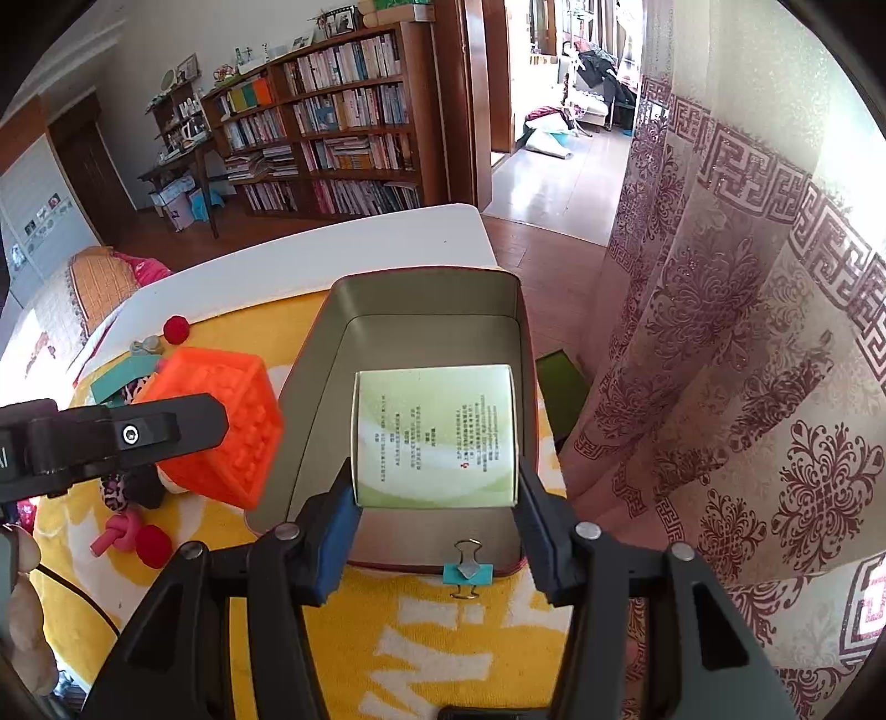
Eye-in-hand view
**Question:** How does the teal binder clip compare with the pale green box seen at <435, 432> in distance from the camera? Answer farther or closer.
**Answer:** Farther

**Question:** Estimate the width of the pale green box seen at <435, 432>: is it below 0.1 m?
**Answer:** Yes

**Question:** Going by the picture alone, is the teal binder clip up or down from the pale green box seen at <435, 432>? One word.
**Answer:** Down

